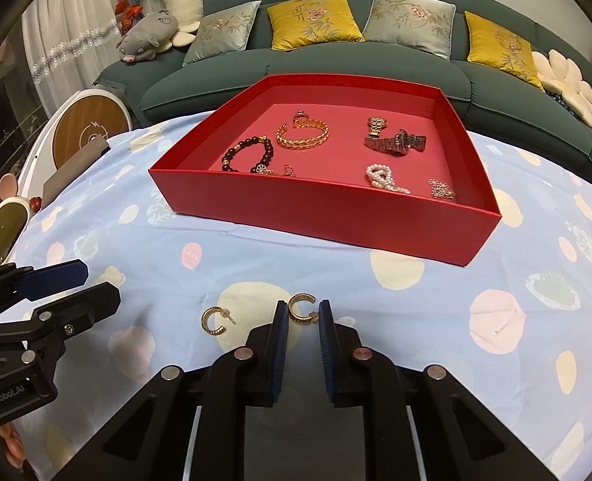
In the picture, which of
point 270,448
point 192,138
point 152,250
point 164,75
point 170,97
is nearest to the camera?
point 270,448

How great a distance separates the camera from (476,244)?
0.365 feet

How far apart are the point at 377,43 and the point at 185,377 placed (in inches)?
47.00

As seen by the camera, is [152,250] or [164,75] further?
[164,75]

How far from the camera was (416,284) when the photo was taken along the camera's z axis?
0.129 m

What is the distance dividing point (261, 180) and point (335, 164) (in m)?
0.101

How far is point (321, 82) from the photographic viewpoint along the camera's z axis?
27.4 cm

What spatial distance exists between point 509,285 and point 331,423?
0.466 feet

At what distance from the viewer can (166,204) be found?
209 millimetres

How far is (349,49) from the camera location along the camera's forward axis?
0.672 m

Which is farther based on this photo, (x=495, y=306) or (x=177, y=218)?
(x=177, y=218)

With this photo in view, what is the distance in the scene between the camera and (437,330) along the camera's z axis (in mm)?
110

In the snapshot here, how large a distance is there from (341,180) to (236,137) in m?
0.143

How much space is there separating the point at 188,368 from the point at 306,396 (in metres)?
0.068

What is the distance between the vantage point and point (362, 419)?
0.090 metres

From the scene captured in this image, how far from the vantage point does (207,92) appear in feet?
2.528

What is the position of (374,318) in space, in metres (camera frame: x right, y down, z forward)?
(0.042, 0.042, 0.121)

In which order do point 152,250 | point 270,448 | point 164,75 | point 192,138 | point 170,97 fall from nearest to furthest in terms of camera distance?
1. point 270,448
2. point 152,250
3. point 192,138
4. point 170,97
5. point 164,75

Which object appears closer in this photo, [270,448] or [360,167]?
[270,448]

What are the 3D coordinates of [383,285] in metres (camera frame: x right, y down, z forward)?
(0.050, 0.026, 0.132)

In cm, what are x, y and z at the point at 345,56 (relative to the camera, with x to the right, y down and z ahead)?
(16.1, -62.7, 63.7)

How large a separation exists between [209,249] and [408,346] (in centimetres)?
14.1

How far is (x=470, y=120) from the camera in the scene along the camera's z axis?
1.960 ft
